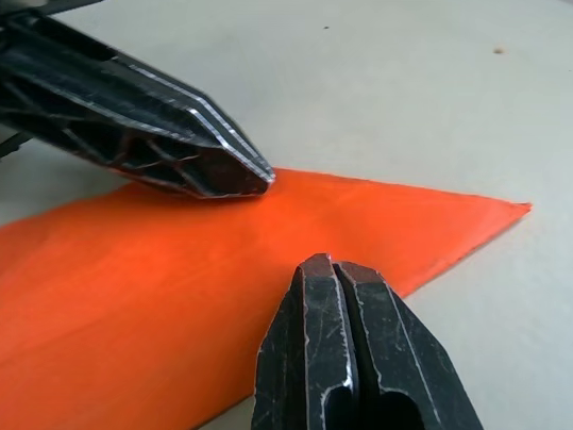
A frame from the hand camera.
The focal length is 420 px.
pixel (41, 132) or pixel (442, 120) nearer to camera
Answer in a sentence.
It looks like pixel (41, 132) is nearer.
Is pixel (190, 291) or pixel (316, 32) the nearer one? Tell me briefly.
Pixel (190, 291).
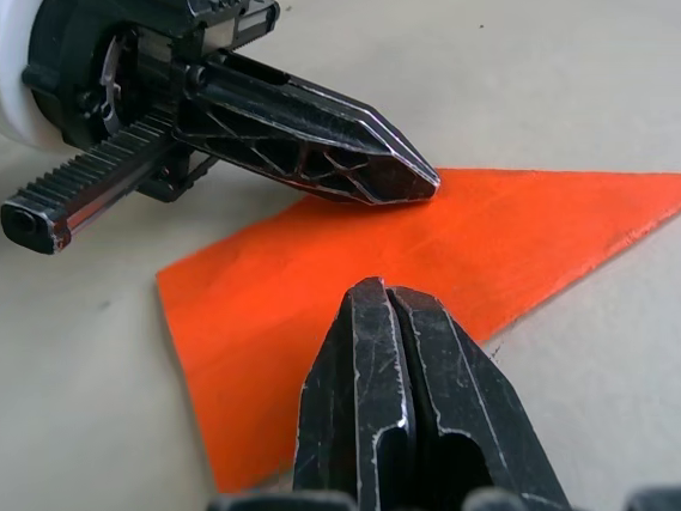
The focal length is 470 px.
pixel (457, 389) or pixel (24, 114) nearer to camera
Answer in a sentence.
It looks like pixel (457, 389) is nearer.
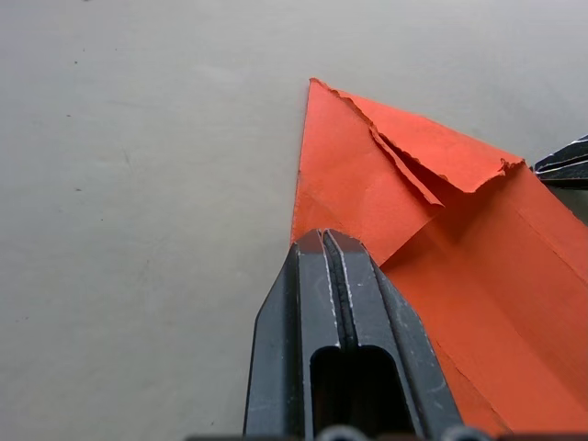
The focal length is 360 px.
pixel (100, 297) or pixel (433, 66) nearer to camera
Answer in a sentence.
It looks like pixel (100, 297) is nearer.
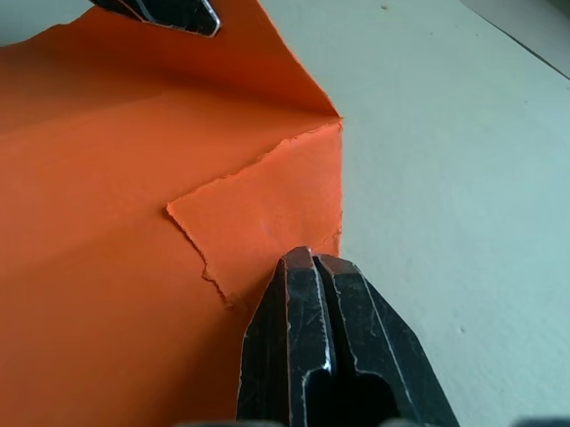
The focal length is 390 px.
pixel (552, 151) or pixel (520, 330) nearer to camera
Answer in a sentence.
It looks like pixel (520, 330) is nearer.
